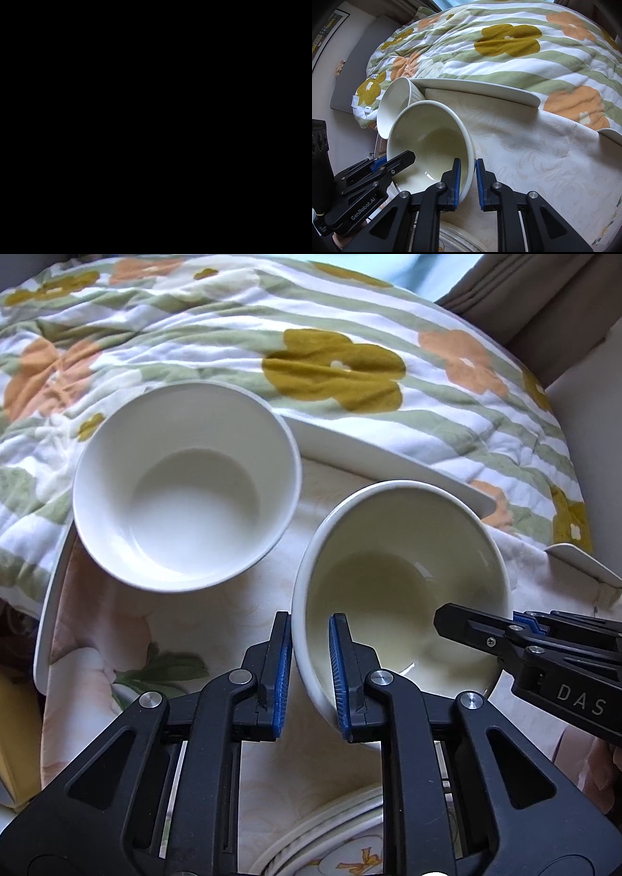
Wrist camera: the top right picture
the pale patterned cloth at (x=534, y=155) to the tray at (x=476, y=87) dist (millimetres): 103
closer: the pale patterned cloth at (x=534, y=155) or the cream bowl at (x=432, y=139): pale patterned cloth
depth to the spot at pixel (x=383, y=161) (millimetres): 123
camera range to the tray at (x=476, y=87) (millimetres): 135
nearer the camera, the spot at pixel (x=505, y=146) or the spot at pixel (x=415, y=202): spot at pixel (x=415, y=202)
